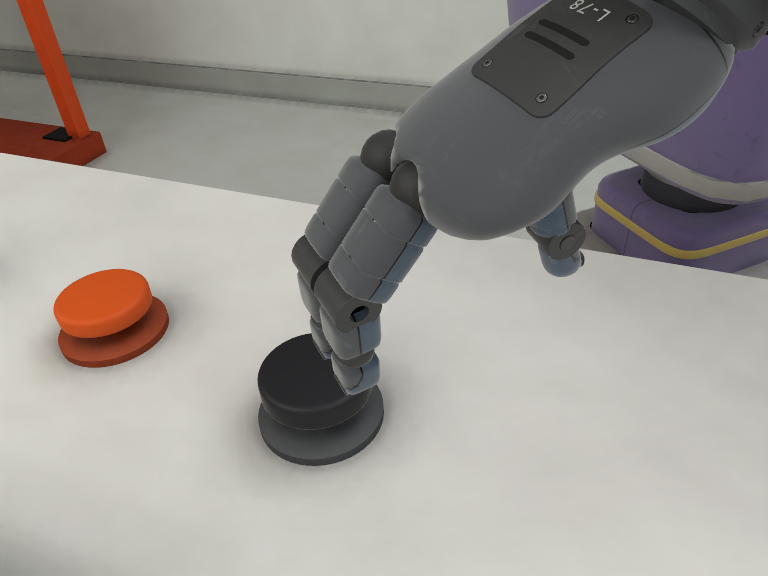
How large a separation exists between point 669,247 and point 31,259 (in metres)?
0.703

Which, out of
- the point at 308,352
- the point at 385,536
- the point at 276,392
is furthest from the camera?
the point at 308,352

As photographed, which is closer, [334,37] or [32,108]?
[334,37]

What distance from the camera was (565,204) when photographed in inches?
9.26

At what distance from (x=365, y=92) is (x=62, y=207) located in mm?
2324

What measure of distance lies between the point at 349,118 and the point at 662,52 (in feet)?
8.839

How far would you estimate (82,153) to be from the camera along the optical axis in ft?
8.232

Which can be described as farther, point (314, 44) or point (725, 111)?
point (314, 44)

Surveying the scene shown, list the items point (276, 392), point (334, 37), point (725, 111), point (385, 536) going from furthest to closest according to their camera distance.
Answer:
1. point (334, 37)
2. point (725, 111)
3. point (276, 392)
4. point (385, 536)

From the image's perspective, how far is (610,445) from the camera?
35.6 cm

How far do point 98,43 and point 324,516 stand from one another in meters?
3.529

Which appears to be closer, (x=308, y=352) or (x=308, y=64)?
(x=308, y=352)

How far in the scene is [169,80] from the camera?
3.180 m

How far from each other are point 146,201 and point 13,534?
1.176 feet

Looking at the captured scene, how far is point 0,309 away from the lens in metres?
0.491

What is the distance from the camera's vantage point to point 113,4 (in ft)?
10.059

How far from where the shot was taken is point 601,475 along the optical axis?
0.341m

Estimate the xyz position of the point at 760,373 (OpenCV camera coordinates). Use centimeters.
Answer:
(23.4, 5.3, 39.2)

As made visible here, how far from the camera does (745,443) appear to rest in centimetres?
35.2

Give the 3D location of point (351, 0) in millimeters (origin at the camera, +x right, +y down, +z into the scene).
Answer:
(-134, -1182, 2593)

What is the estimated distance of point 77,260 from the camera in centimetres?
54.0

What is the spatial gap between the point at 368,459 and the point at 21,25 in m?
3.887

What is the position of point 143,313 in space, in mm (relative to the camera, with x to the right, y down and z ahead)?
(-167, 18, 439)
